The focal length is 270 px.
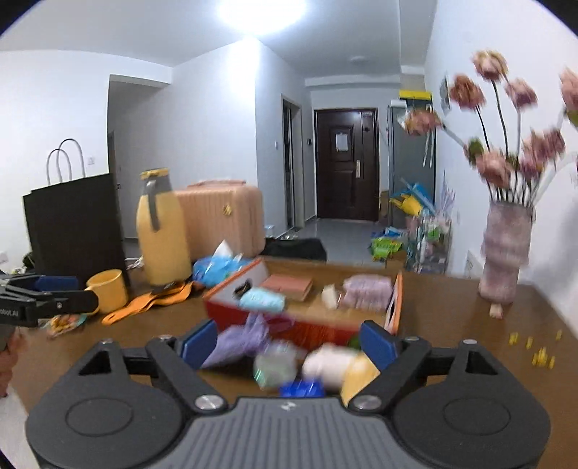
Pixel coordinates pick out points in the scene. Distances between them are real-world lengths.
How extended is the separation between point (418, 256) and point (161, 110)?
12.109 ft

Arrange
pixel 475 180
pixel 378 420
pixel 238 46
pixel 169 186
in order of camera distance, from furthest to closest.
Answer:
pixel 238 46 > pixel 475 180 > pixel 169 186 > pixel 378 420

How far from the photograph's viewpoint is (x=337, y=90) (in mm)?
4111

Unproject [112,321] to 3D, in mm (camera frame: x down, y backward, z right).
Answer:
(135, -487, -392)

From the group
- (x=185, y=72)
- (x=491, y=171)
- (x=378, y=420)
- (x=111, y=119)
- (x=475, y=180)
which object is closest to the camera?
(x=378, y=420)

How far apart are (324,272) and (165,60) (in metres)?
3.742

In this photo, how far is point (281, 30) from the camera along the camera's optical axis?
7.297 ft

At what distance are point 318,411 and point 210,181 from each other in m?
0.844

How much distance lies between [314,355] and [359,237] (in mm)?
3640

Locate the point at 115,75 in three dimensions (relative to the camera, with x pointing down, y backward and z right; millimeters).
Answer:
(-2175, -2072, -2050)

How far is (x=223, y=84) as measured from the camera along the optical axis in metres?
2.641

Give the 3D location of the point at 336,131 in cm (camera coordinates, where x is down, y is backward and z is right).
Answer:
(-233.9, -443.0, 84.3)

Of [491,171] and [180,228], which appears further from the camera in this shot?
[180,228]

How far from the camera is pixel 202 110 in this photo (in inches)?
111.72

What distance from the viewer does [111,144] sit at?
3.573 meters

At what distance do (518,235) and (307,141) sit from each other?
4448mm

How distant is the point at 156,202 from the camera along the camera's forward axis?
599 mm

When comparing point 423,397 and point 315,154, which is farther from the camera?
point 315,154

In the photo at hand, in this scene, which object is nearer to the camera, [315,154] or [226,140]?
[226,140]

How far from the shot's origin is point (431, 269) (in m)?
1.989

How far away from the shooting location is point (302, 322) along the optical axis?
0.386m

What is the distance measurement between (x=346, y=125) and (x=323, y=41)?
1.941 metres

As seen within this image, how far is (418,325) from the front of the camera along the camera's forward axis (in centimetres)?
45.9
